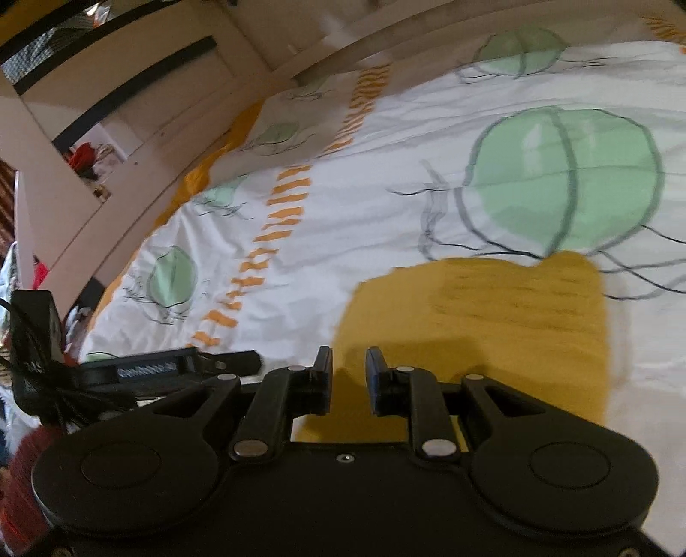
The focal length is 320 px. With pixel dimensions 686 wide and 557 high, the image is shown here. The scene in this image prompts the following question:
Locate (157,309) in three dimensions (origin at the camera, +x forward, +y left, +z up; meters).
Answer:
(0.509, 0.344, -0.052)

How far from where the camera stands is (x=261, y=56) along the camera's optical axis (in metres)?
1.02

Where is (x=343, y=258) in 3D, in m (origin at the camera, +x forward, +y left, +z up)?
(0.352, 0.004, 0.025)

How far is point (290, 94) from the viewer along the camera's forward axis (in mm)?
874

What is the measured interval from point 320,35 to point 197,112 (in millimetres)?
506

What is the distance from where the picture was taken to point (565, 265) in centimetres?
17.2

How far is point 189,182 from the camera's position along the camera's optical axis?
31.51 inches

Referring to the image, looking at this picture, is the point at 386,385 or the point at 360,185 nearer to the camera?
the point at 386,385

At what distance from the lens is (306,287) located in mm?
354

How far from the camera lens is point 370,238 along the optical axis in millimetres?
361

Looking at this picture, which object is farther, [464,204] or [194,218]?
[194,218]

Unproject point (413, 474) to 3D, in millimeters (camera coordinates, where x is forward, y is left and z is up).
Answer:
(50, -12, -36)

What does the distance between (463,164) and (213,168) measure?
65.7 centimetres

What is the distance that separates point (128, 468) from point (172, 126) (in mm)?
1075

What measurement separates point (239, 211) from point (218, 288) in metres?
0.18

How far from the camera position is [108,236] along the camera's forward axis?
27.19 inches

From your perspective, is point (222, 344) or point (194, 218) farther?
point (194, 218)

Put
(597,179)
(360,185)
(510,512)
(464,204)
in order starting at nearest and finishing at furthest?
(510,512) → (597,179) → (464,204) → (360,185)

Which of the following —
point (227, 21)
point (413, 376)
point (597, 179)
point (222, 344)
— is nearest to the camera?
point (413, 376)

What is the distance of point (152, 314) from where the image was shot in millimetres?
501

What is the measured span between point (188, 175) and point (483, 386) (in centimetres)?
94.8

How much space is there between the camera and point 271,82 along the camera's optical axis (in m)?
1.07

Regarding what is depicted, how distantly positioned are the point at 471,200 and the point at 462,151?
0.273 ft
